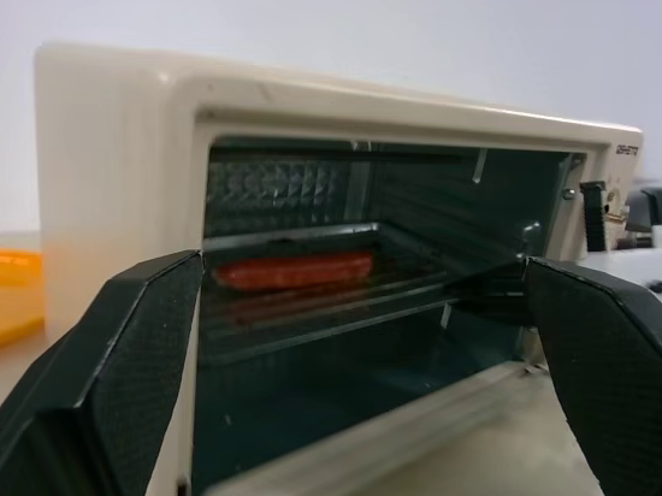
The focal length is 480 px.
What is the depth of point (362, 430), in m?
0.260
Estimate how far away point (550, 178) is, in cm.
31.4
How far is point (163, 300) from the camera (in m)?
0.079
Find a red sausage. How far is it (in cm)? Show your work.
Pixel: (291, 270)
Endpoints: (214, 277), (372, 267)
Span in the image = sqrt((372 - 214)^2 + (277 - 267)^2) = 158 px
Actual span: about 12.6 cm
Distance from the camera = focal length * actual span / span in the image = 480 * 12.6 / 158 = 38.3 cm
